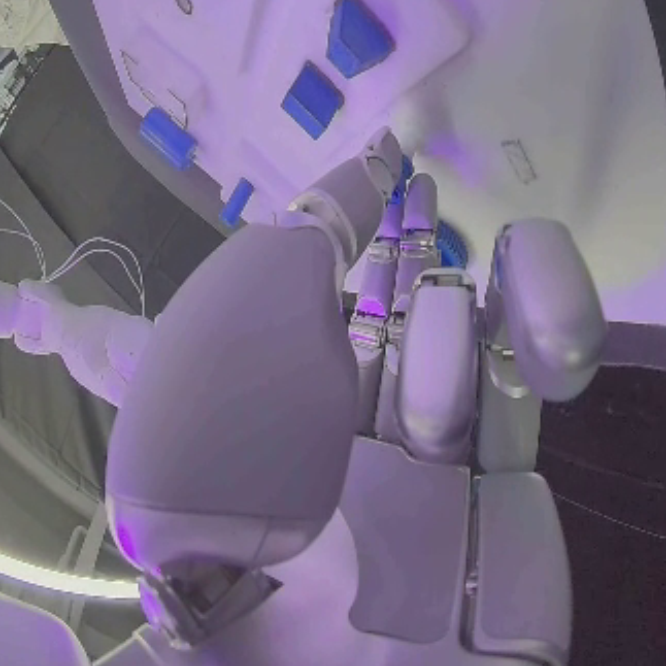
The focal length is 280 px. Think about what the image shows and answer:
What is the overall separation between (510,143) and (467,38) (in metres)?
0.042

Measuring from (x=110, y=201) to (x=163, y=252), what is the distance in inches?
13.51

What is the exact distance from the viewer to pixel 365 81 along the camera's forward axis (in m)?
0.095

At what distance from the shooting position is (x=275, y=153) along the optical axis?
18.8 centimetres

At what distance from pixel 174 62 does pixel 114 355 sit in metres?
0.340

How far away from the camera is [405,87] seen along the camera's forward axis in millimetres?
88

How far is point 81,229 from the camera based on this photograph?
946 mm

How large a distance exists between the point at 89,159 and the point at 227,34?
1467 mm

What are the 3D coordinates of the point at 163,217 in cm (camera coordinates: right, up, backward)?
(-81.3, 41.9, -114.2)

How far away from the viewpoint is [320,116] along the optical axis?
0.105 metres

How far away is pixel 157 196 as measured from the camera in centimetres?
111.3

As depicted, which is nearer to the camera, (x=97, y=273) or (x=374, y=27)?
(x=374, y=27)

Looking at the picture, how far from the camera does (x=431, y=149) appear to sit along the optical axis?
11.8 centimetres

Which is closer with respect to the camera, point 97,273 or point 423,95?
point 423,95

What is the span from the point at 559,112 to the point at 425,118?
57mm

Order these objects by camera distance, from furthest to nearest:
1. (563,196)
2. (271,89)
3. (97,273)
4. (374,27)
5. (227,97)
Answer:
1. (97,273)
2. (227,97)
3. (271,89)
4. (563,196)
5. (374,27)

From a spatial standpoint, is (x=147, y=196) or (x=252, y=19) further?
(x=147, y=196)

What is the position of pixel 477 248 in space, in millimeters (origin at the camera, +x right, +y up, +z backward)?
(92, 40, -161)

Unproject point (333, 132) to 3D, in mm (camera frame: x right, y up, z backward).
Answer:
(0, 86, -135)

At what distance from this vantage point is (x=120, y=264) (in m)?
1.068

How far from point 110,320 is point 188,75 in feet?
1.132

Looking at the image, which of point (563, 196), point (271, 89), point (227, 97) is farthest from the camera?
point (227, 97)

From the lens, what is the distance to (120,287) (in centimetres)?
108.2
